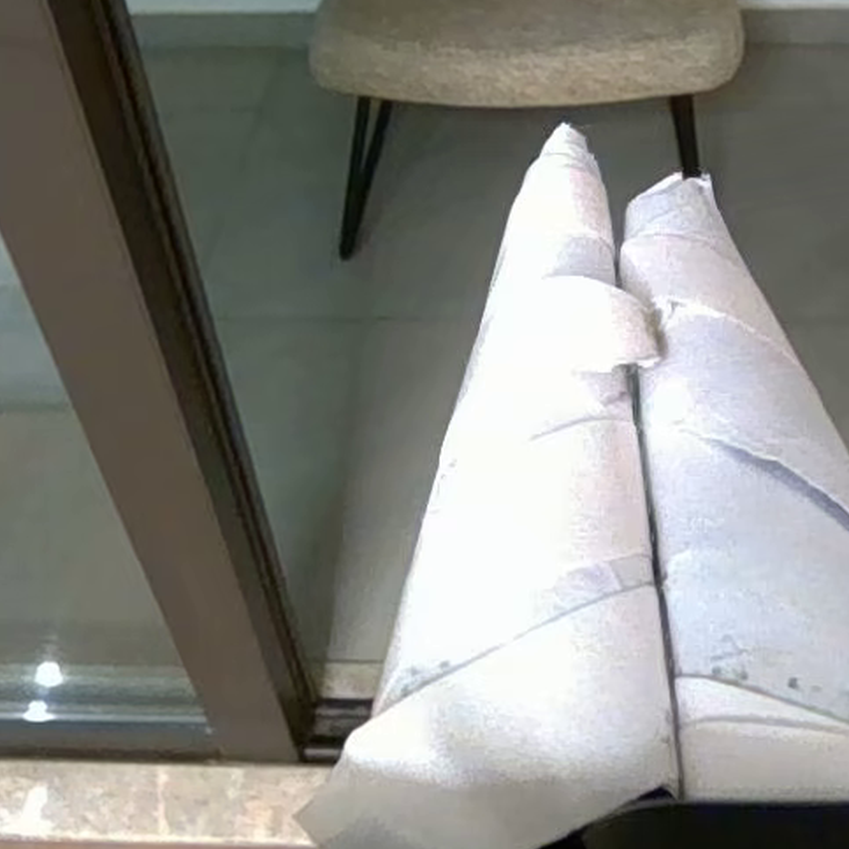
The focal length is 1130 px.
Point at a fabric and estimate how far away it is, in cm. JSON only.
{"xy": [556, 6], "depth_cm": 168.4}
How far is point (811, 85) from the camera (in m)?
2.16
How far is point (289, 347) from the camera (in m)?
1.73
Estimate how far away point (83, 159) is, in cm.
68.0
